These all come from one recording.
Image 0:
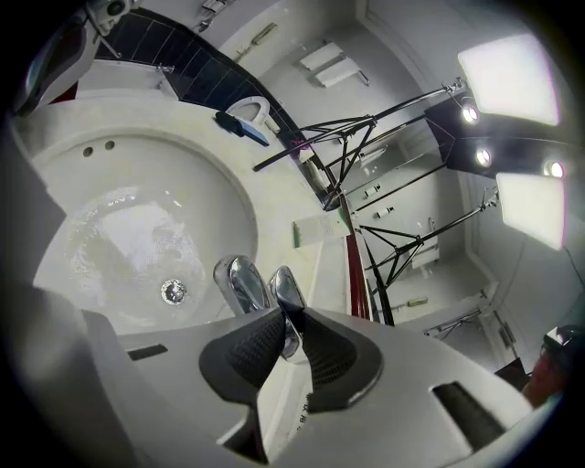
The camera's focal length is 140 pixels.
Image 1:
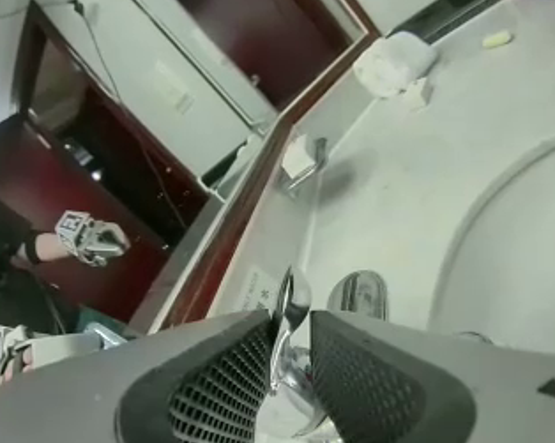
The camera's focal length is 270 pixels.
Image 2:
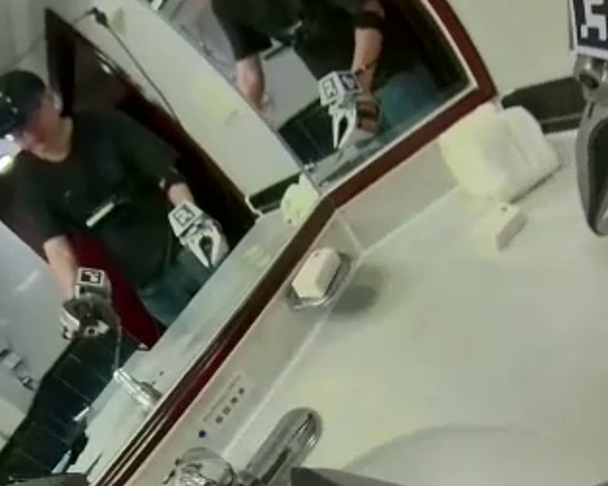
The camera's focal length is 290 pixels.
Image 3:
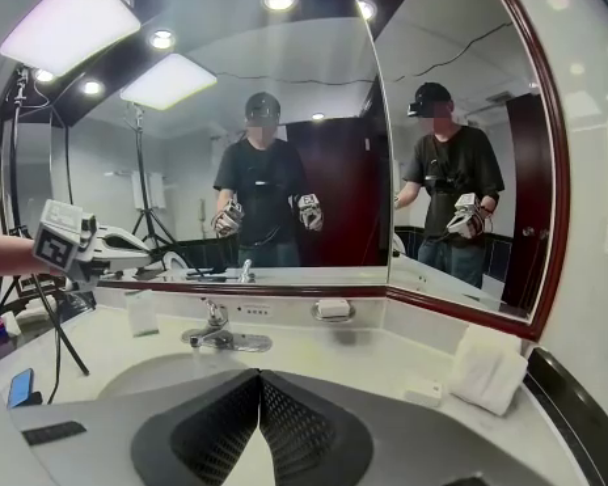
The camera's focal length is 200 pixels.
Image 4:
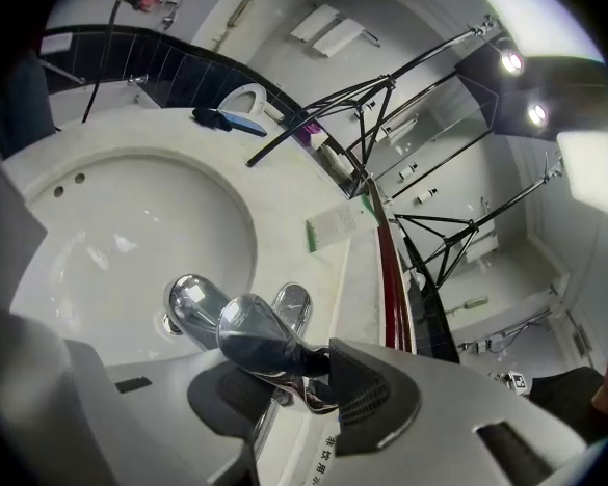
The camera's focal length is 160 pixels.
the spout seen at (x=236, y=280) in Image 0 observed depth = 3.7 in
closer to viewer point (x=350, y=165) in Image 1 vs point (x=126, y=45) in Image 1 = point (x=350, y=165) in Image 1
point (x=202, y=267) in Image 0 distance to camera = 11.2 in
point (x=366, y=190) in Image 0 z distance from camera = 48.2 in
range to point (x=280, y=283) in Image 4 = 9.3 in
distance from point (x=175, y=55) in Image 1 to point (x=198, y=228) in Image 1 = 23.0 in
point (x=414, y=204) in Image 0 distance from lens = 42.4 in
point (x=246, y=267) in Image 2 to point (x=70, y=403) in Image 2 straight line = 82.4 in
